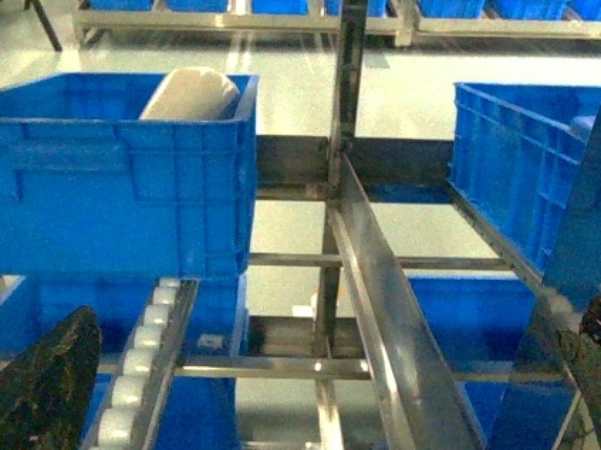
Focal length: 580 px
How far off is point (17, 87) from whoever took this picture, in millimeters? The distance between the lens and point (17, 87) is 754 millimeters.
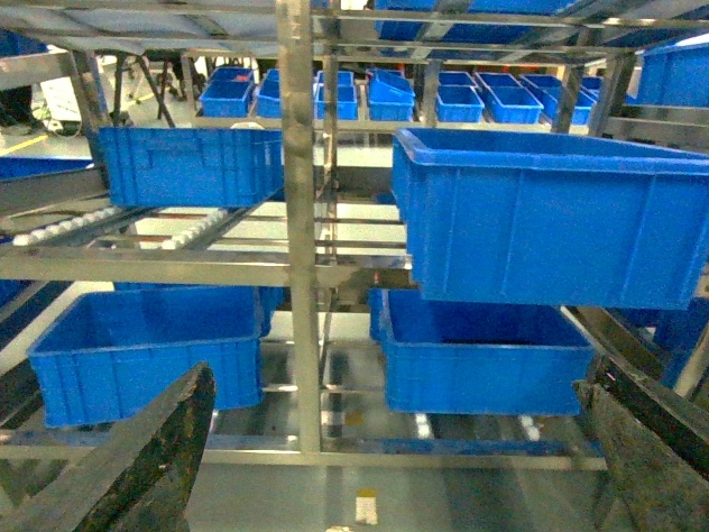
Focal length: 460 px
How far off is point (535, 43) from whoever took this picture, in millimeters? The distance between the lens and point (535, 43) is 960 millimeters.
